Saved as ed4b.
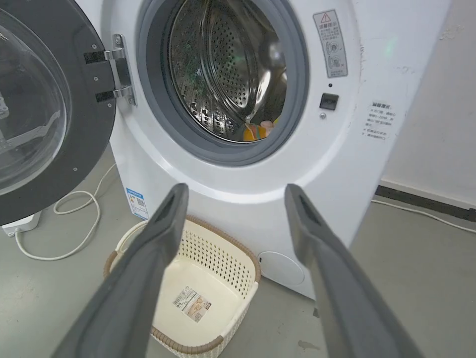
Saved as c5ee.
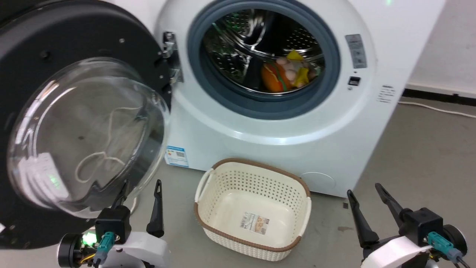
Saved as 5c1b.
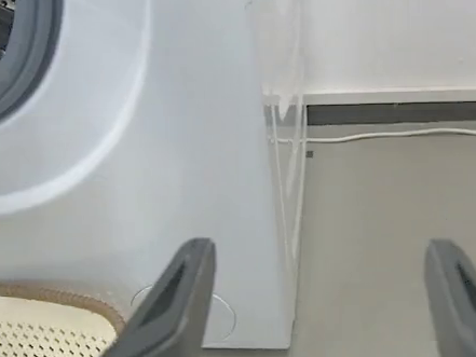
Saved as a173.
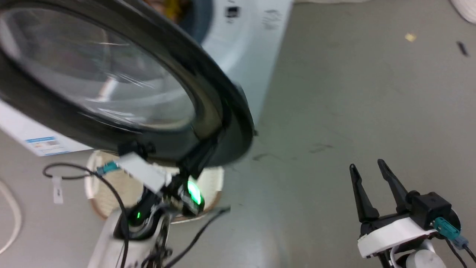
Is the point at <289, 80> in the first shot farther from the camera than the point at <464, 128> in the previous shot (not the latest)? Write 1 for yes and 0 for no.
0
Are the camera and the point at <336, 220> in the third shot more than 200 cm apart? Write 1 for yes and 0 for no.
0
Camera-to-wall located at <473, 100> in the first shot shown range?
~65.9 cm
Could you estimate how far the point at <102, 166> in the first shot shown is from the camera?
~105.6 cm
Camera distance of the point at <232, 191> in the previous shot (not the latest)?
~46.1 cm
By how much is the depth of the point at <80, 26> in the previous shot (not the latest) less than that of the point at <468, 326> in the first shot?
14.1 cm
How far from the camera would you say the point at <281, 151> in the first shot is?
~42.7 cm
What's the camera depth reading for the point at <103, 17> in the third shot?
~40.7 cm
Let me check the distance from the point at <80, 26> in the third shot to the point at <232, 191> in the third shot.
~17.2 cm
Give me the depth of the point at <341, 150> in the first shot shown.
~35.7 cm
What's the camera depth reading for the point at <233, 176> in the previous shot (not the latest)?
~45.1 cm
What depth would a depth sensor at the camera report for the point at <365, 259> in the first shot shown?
~70.4 cm
